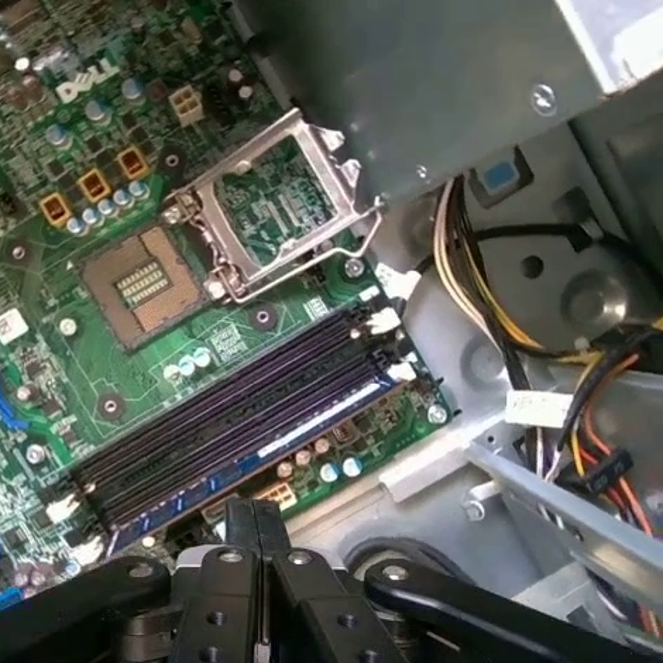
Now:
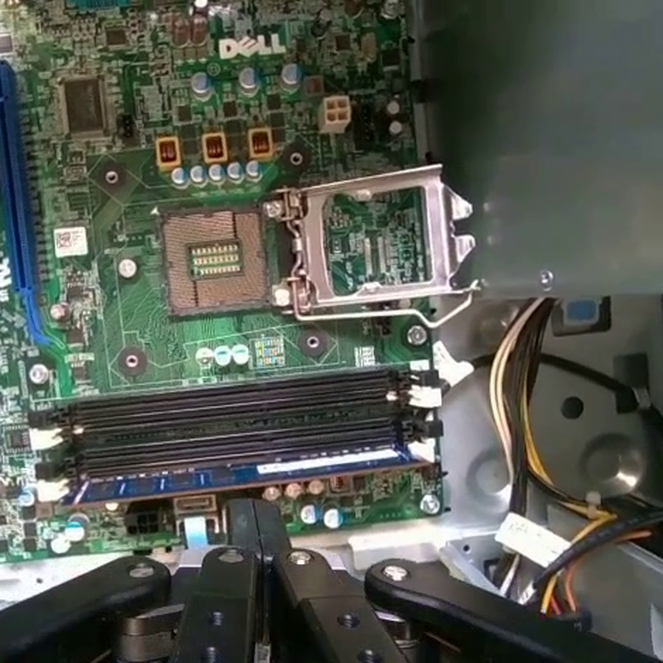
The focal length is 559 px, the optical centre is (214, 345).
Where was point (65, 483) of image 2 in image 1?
[98, 540]
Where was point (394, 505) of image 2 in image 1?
[405, 430]
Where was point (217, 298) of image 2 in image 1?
[160, 316]
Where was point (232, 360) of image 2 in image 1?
[196, 366]
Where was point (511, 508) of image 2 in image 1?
[513, 386]
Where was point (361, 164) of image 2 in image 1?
[233, 138]
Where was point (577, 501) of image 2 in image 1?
[569, 352]
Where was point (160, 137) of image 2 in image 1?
[43, 199]
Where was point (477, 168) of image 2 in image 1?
[335, 95]
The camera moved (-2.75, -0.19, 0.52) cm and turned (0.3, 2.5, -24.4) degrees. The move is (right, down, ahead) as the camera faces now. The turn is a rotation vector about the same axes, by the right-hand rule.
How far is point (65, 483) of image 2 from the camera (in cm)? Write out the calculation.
Match in image 1: (98, 540)
Lens distortion: small
With the camera's turn undone = (98, 540) rotated by (-0.3, -2.5, 24.4) degrees = (1, 474)
Disparity in x = 1 - 65 = -64 px
Pixels from centre = 1 - 214 = -213 px
Depth = (focal length × move right - pixels from centre × move ahead) / disparity = (559 × (-2.75) - (-213) × 0.52) / (-64) = (-1537.25 - (-110.76)) / (-64) = -1426.49 / (-64) = 22.3 cm
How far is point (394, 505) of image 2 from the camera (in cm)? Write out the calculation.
Match in image 1: (405, 430)
Lens distortion: small
With the camera's turn undone = (405, 430) rotated by (-0.3, -2.5, 24.4) degrees = (327, 497)
Disparity in x = 327 - 394 = -67 px
Pixels from centre = 327 - 214 = 113 px
Depth = (focal length × move right - pixels from centre × move ahead) / disparity = (559 × (-2.75) - 113 × 0.52) / (-67) = (-1537.25 - 58.76) / (-67) = -1596.01 / (-67) = 23.8 cm
